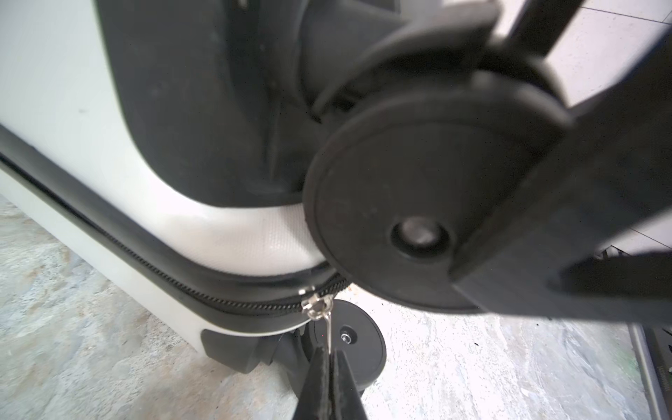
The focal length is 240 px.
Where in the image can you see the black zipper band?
(145, 250)

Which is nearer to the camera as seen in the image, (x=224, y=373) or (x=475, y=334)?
(x=224, y=373)

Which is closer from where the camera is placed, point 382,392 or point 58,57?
point 58,57

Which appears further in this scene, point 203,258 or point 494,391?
point 494,391

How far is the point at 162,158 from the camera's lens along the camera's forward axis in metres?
0.064

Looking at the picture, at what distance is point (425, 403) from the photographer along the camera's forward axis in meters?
0.184

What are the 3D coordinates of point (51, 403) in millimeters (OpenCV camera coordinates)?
(-159, 98, 136)

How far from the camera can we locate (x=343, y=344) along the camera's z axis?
0.547 feet

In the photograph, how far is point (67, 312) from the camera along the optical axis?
0.558 ft

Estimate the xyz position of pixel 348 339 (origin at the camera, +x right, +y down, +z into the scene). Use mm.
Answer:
(17, 79, 170)

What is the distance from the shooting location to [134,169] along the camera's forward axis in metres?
0.072

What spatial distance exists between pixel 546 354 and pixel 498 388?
0.291 ft

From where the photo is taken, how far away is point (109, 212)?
3.30 inches

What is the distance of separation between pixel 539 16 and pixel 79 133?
0.115m

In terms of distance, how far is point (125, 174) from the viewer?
0.241 feet

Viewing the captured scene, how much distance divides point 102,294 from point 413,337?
0.266 metres

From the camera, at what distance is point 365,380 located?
0.500 ft

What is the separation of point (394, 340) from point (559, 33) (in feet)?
0.722
